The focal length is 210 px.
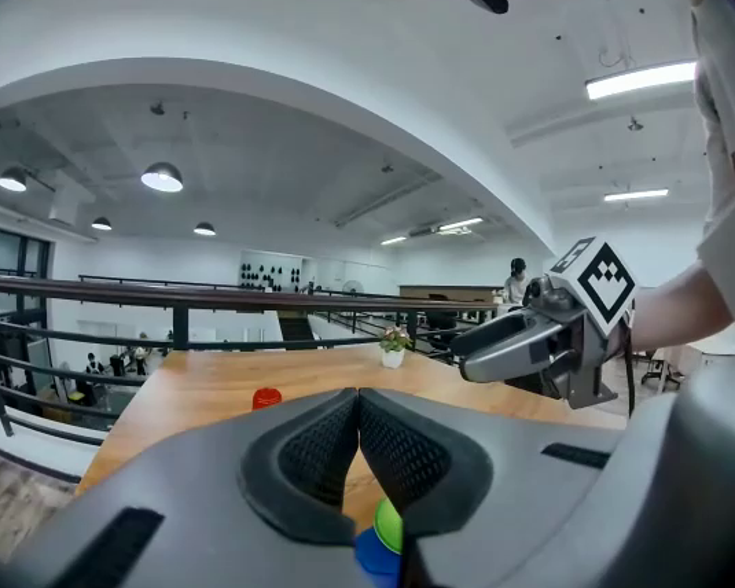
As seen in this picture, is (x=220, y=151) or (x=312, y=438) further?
(x=220, y=151)

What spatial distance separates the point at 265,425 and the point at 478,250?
561.7 centimetres

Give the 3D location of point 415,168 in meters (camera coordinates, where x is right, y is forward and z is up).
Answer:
(0.876, 3.323, 2.240)

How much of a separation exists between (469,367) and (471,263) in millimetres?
5408

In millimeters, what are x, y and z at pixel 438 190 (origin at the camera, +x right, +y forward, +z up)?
(1471, 3860, 2107)

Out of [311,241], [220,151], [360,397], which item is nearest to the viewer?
[360,397]

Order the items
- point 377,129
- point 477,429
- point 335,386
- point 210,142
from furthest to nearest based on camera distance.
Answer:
point 210,142 > point 377,129 > point 335,386 > point 477,429

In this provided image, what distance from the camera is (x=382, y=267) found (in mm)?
5875

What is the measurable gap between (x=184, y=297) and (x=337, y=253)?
16.611 ft

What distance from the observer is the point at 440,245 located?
538.0 cm

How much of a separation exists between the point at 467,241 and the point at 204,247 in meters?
6.815

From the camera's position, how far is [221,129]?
222.5cm

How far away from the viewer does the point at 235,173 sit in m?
3.441

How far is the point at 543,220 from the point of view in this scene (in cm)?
307.7

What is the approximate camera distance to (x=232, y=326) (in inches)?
186.48

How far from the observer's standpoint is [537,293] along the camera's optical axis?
0.641ft

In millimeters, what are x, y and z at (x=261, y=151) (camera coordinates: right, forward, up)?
(-1818, 2913, 2478)

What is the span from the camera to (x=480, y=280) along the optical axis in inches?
186.64

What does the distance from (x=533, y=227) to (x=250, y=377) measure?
3.764 m

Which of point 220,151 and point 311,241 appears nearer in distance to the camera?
point 220,151

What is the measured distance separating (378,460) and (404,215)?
18.249ft

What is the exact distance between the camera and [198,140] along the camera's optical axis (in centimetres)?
231.8

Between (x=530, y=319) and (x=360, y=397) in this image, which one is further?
(x=530, y=319)
